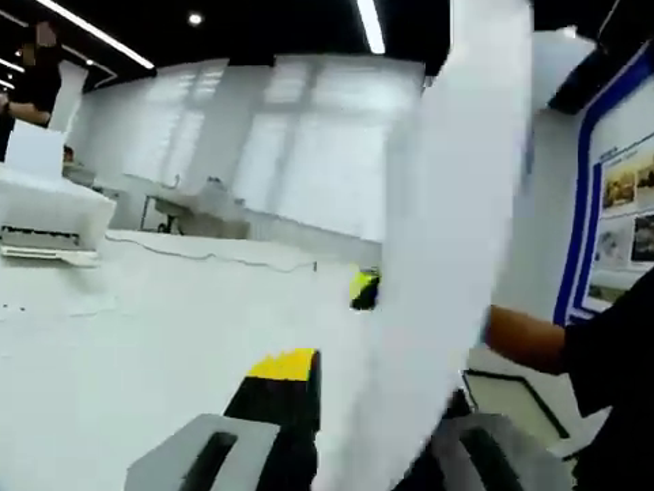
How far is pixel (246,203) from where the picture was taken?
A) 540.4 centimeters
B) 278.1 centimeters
B

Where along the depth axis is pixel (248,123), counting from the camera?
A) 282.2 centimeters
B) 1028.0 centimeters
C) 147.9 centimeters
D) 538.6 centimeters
A

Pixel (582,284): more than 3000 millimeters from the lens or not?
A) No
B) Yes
A

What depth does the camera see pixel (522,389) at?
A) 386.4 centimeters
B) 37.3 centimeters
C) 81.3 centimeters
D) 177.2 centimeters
D

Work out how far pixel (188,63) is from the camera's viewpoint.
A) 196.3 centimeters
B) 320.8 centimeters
B

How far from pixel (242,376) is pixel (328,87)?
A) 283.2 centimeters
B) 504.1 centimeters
A

